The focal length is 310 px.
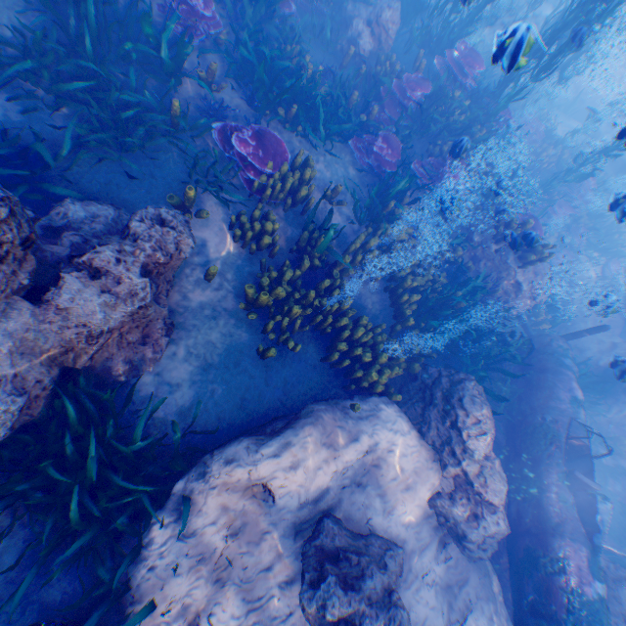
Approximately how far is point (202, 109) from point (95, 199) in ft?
10.2

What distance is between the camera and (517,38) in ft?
14.6

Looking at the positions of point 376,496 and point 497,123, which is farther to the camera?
point 497,123

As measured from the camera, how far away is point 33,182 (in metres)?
4.62

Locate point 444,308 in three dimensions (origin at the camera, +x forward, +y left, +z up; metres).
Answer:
(7.41, -3.12, 0.10)

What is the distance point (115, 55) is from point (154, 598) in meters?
8.49

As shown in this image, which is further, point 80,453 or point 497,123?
point 497,123

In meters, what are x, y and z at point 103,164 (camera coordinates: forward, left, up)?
(5.23, 3.50, 2.47)

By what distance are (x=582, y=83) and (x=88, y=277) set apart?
2718 cm

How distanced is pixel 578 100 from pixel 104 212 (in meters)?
26.0

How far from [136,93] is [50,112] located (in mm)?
1530

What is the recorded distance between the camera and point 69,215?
4367 millimetres

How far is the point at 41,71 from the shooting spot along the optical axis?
507cm

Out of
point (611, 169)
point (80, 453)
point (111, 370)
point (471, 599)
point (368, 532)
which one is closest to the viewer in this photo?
point (80, 453)

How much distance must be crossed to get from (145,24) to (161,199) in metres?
2.86

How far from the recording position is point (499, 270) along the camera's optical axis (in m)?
8.64

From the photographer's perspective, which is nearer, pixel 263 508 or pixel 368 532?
pixel 263 508

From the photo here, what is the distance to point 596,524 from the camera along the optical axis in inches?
216

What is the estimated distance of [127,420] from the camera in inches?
167

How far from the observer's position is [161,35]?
5902 millimetres

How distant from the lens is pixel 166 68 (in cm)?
577

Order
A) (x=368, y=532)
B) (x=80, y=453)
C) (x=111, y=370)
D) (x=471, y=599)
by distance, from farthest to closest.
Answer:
(x=471, y=599) > (x=368, y=532) > (x=111, y=370) > (x=80, y=453)

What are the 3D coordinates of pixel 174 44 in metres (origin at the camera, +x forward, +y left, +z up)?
(6.61, 2.92, 5.67)
